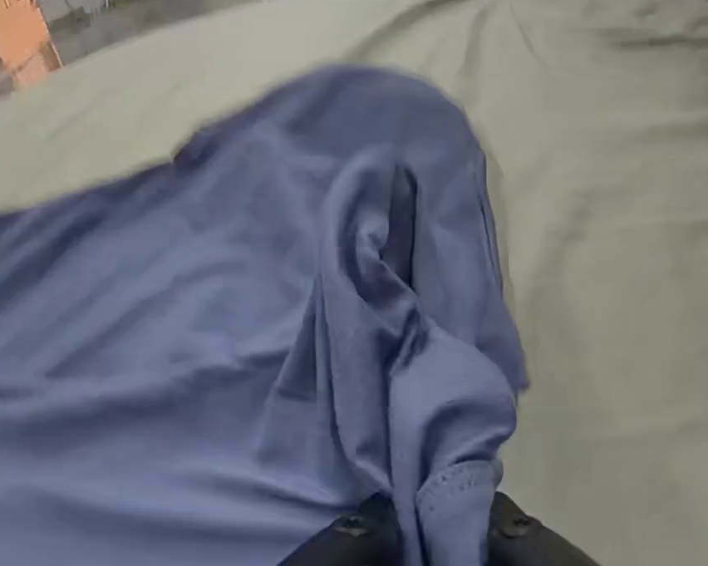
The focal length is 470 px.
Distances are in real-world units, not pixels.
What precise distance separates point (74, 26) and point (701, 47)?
769.1 cm

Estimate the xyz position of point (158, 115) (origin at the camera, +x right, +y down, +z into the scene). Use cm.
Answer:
(-22.2, -18.4, 48.4)

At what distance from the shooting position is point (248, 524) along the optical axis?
0.145 meters

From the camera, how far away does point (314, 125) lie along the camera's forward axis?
308 mm

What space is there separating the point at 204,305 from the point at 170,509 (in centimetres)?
9.6

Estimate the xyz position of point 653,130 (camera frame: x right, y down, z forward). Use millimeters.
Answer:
(215, -116, 289)

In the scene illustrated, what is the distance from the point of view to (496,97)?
1.163ft

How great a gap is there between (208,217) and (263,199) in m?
0.044

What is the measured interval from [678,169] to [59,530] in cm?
39.2

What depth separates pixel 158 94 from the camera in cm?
53.9

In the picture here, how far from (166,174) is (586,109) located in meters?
0.323

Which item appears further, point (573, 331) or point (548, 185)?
point (548, 185)

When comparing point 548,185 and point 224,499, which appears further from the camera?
point 548,185

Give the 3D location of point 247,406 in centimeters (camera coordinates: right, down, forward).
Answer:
(-4.2, 4.7, 17.7)

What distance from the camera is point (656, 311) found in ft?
0.632

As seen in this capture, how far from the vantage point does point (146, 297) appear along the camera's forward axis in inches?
9.30

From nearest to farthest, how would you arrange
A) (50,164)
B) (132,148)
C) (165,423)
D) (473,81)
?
(165,423) < (473,81) < (132,148) < (50,164)

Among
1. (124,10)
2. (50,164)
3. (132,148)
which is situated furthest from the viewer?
(124,10)

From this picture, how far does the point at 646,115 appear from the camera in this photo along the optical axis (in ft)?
0.997

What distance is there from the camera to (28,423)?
0.189m

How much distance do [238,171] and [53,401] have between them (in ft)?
0.578

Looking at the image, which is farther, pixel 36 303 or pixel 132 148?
pixel 132 148

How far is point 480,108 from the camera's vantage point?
347 mm
